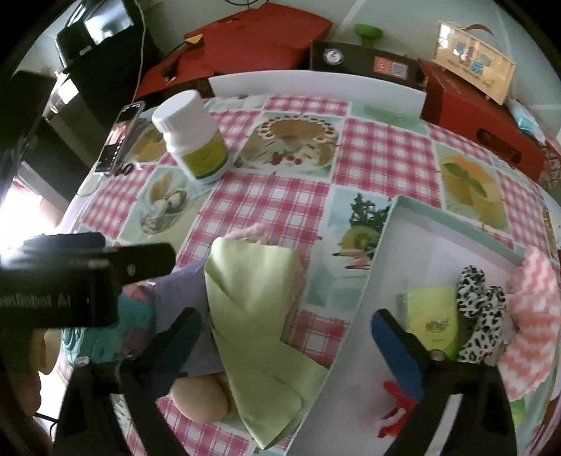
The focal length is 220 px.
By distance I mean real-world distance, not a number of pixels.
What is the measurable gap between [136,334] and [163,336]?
0.311 ft

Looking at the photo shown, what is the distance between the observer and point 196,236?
20.5 centimetres

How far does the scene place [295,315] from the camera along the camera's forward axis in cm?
16.3

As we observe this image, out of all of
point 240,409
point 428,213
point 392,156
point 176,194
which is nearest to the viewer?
point 240,409

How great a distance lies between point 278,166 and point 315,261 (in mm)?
117

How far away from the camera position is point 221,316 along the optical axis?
5.85 inches

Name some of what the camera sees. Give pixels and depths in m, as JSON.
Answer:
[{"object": "tray", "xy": [403, 251], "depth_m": 0.168}]

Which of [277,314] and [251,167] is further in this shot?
[251,167]

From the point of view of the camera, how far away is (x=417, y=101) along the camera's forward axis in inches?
9.58

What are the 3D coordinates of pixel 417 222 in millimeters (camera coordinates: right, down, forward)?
(122, -23, 171)

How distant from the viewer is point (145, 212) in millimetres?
233

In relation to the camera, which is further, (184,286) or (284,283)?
(184,286)

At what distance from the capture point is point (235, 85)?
1.067ft

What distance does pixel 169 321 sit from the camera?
0.495 feet

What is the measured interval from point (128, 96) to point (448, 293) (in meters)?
0.811

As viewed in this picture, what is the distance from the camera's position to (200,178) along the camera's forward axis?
0.218 metres

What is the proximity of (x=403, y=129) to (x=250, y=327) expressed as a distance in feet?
0.987

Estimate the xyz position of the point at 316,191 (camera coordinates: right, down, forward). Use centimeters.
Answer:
(3.2, -5.5, 20.8)
